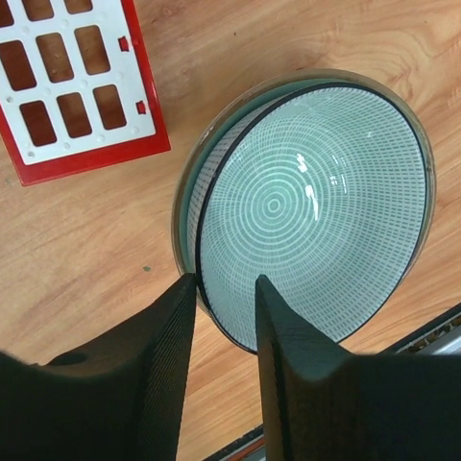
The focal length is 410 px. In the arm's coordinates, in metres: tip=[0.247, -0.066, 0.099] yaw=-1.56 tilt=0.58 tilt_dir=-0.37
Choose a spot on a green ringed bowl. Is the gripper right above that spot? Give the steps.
Green ringed bowl: pixel (318, 202)
Going straight down, the gripper lands at: (220, 273)
Error right in the image: about 0.044 m
Error up in the image: about 0.021 m
Image right, in the arm's axes = (cos(yaw), sin(yaw)) = (cos(-1.56), sin(-1.56)) = (0.011, -1.000)
Image up, in the arm's axes = (-sin(yaw), cos(yaw)) = (1.000, 0.011)
Move = error right * image right + error up * image up = 0.044 * (0.011, -1.000) + 0.021 * (1.000, 0.011) = (0.021, -0.044) m
Goal = tip + move = (0.247, -0.066) + (0.021, -0.044) = (0.268, -0.110) m
Length of the move = sqrt(0.021^2 + (-0.044)^2) = 0.049 m
Lined up (within 0.02 m)? 0.049 >= 0.02, so no
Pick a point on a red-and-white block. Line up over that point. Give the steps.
Red-and-white block: pixel (68, 86)
Going straight down, the gripper lands at: (220, 273)
Error right in the image: about -0.051 m
Error up in the image: about 0.067 m
Image right, in the arm's axes = (cos(yaw), sin(yaw)) = (cos(-1.56), sin(-1.56)) = (0.011, -1.000)
Image up, in the arm's axes = (-sin(yaw), cos(yaw)) = (1.000, 0.011)
Move = error right * image right + error up * image up = -0.051 * (0.011, -1.000) + 0.067 * (1.000, 0.011) = (0.066, 0.052) m
Goal = tip + move = (0.247, -0.066) + (0.066, 0.052) = (0.313, -0.014) m
Length of the move = sqrt(0.066^2 + 0.052^2) = 0.084 m
Lined up to begin with (within 0.02 m)? 0.084 >= 0.02, so no
